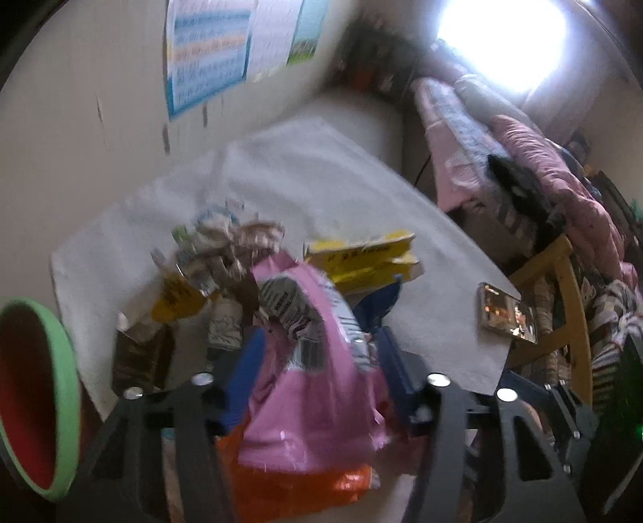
From where the camera stands, is the pink wrapper at 305,386 or the spot at pixel 181,365 closer?
Answer:
The pink wrapper at 305,386
From where the camera stands, is the spot at pixel 312,348 or the spot at pixel 417,276 closer?
Answer:
The spot at pixel 312,348
From where the camera stands, is the spot at pixel 406,239 or the spot at pixel 134,333 closer?
Answer:
The spot at pixel 134,333
How far apart, point to point, are the pink wrapper at 305,386 and the spot at pixel 417,276?
Answer:
8.5 inches
please estimate depth for the spot at pixel 304,207
Answer:
12.4 inches
Tell me the distance between the camera and the spot at pixel 134,212.
Answer:
9.7 inches
